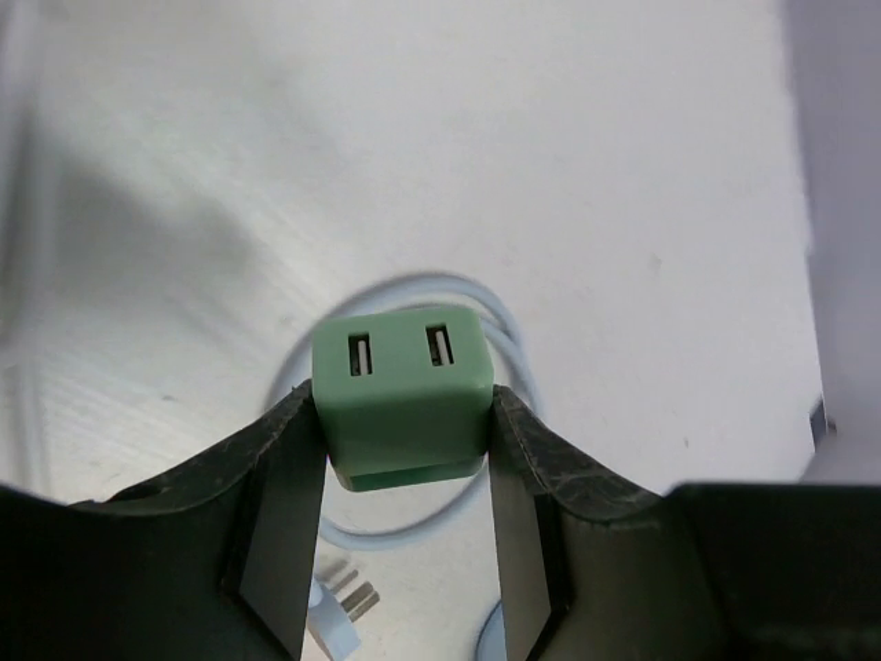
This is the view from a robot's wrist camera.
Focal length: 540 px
Prompt: What width must the gripper clear to close on the green plug? A rough figure will do. Spell it out.
Response: Four centimetres

Prompt: Where along the depth axis is the green plug, counting from the camera? A rough figure will do. Spell it out.
Response: Twelve centimetres

